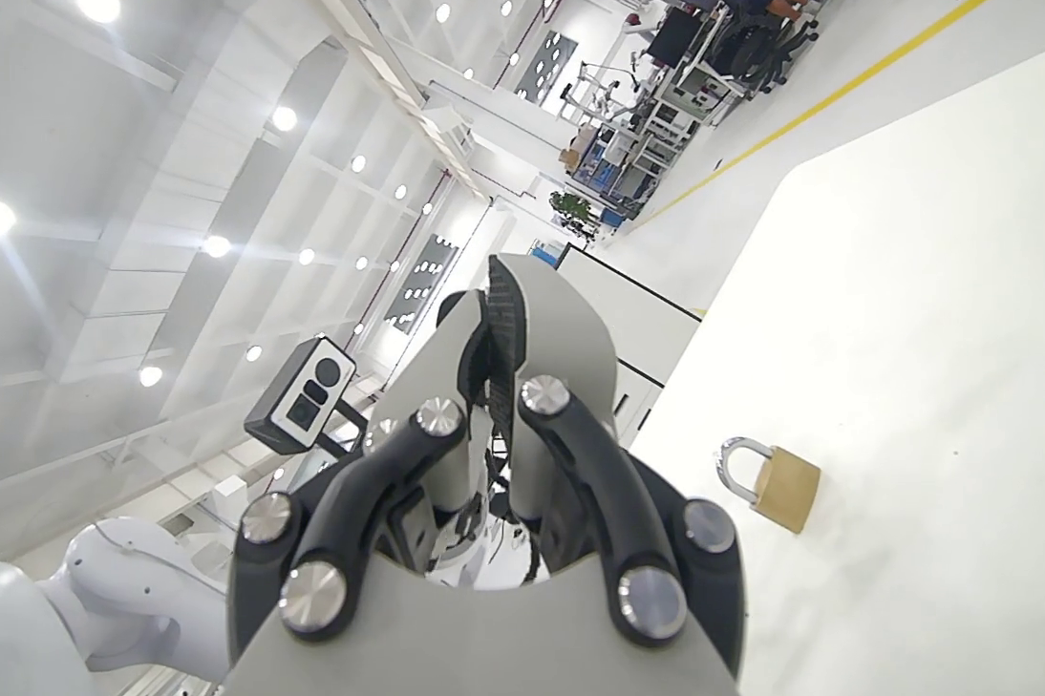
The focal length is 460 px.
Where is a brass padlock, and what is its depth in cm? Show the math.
Location: (787, 483)
Edges: (752, 506), (782, 448)
Apparent size = √((782 - 752)² + (506 - 448)²) = 65 px
True size ≈ 4.2 cm
Distance from the camera = focal length · true size / apparent size = 460 · 4.2 / 65 = 29.7 cm
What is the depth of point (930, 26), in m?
1.767
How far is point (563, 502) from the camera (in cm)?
8.3
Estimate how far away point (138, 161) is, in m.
3.257
